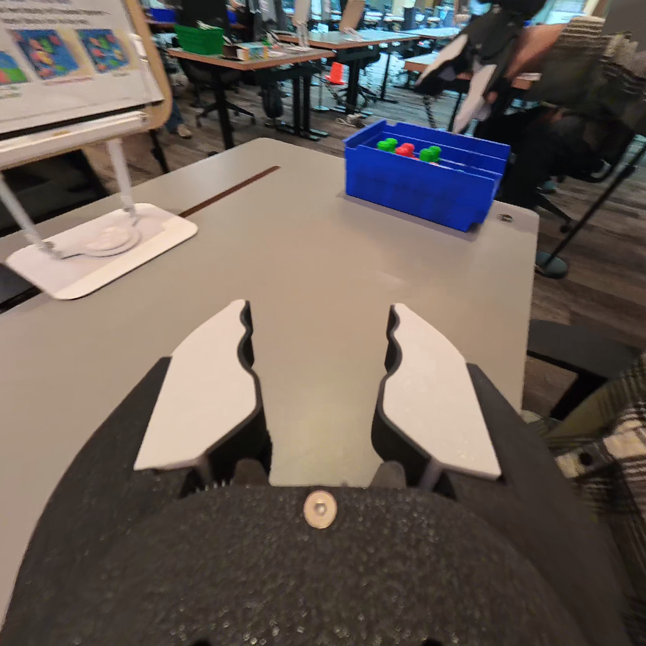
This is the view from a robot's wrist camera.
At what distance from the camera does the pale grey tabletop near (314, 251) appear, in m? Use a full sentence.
The estimated depth of the pale grey tabletop near (314, 251) from the camera is 0.454 meters.
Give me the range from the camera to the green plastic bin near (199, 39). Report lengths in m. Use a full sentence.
In this image, the depth of the green plastic bin near (199, 39) is roughly 1.867 meters.
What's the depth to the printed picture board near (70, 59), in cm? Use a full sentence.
The camera is separated from the printed picture board near (70, 59) by 29.8 centimeters.
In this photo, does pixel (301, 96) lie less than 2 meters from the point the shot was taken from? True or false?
false
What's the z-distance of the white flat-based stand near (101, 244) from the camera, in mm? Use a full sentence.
Seen from the camera, the white flat-based stand near (101, 244) lies at a depth of 415 millimeters.
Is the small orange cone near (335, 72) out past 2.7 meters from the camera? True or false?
true
